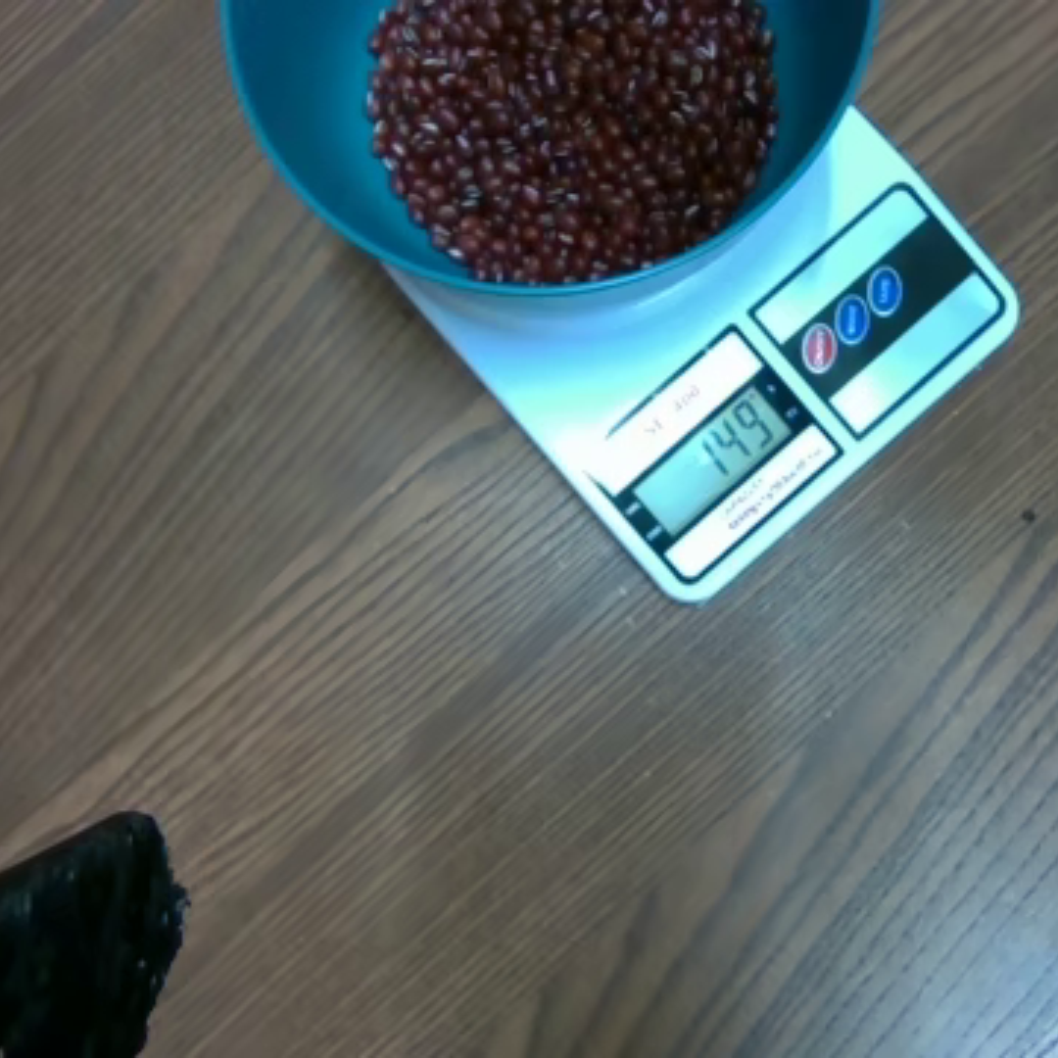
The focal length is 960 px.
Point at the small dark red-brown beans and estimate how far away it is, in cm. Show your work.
Location: (574, 133)
Opposite edges: (374, 141), (771, 141)
Size in pixels = 771 − 374 = 397 px
Actual size ≈ 12.2 cm
Distance = focal length × actual size ÷ size in pixels = 960 × 12.2 ÷ 397 = 29.5 cm
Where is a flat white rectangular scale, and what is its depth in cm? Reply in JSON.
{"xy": [786, 383], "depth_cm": 31.3}
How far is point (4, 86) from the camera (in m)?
0.357
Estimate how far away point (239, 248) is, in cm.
34.6
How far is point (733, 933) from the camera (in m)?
0.316
